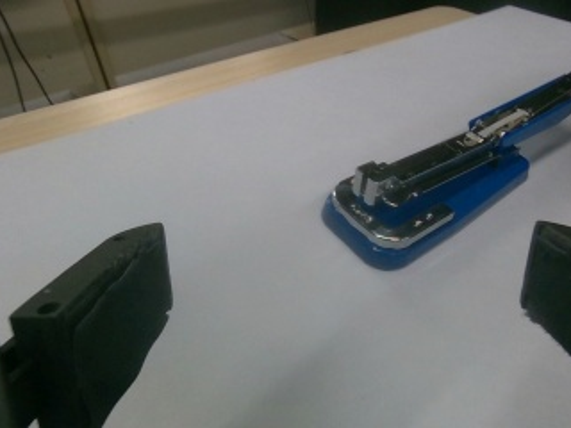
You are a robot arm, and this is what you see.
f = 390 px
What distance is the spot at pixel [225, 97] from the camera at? Approximately 318 mm
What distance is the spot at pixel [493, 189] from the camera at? Approximately 218 mm
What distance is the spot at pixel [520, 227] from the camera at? Approximately 207 mm
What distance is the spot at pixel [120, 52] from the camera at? Approximately 1305 mm
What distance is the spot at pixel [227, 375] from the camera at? Approximately 154 mm
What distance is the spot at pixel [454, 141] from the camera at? Approximately 212 mm
